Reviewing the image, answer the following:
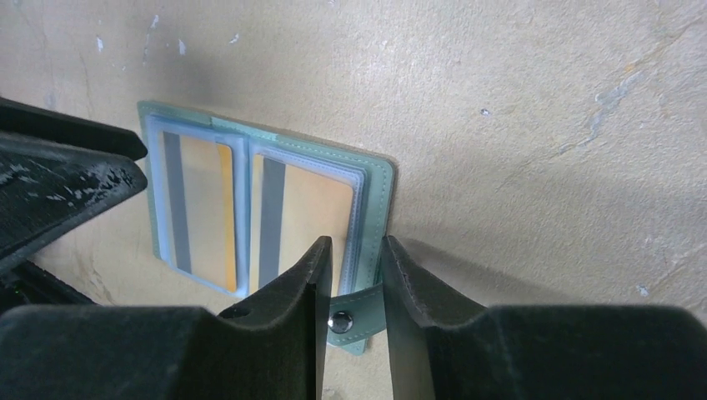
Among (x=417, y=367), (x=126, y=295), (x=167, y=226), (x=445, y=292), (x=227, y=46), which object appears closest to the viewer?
(x=417, y=367)

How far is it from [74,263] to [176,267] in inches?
6.48

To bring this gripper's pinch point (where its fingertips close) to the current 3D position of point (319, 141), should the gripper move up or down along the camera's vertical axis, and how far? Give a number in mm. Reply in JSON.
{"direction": "up", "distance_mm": 44}

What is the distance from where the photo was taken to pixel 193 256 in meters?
0.22

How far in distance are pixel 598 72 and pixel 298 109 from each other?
0.11 meters

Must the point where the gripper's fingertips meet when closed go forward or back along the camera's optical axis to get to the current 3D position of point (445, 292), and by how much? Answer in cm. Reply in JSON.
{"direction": "back", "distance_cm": 6.2}

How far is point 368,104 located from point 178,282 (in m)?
0.19

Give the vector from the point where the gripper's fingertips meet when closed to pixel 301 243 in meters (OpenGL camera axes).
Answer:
(-0.027, -0.003, -0.029)

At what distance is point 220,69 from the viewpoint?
0.572ft

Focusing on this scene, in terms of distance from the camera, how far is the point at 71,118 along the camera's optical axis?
15.6 cm

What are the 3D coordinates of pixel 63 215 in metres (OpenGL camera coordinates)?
(-0.101, -0.003, -0.122)

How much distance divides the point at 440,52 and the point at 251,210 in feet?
0.39

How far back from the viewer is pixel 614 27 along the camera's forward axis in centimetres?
10.2

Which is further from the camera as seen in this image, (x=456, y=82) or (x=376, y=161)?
(x=376, y=161)

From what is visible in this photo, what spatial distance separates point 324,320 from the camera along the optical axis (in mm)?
114

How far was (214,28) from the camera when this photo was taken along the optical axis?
6.63 inches

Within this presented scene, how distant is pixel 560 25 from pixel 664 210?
6.5 cm

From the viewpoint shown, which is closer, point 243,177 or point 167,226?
point 243,177

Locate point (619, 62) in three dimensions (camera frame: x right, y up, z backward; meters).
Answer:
(0.075, 0.042, -0.104)

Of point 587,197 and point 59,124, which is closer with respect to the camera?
point 587,197

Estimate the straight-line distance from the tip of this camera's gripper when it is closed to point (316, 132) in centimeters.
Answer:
5.2

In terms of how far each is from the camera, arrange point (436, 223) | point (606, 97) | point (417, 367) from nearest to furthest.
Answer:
point (417, 367) < point (606, 97) < point (436, 223)

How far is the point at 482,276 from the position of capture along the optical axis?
14.4 cm

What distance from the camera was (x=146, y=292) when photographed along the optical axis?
279 millimetres

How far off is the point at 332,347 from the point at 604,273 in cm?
13.6

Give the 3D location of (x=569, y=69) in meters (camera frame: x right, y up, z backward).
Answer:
(0.064, 0.042, -0.110)

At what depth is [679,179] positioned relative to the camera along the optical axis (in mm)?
106
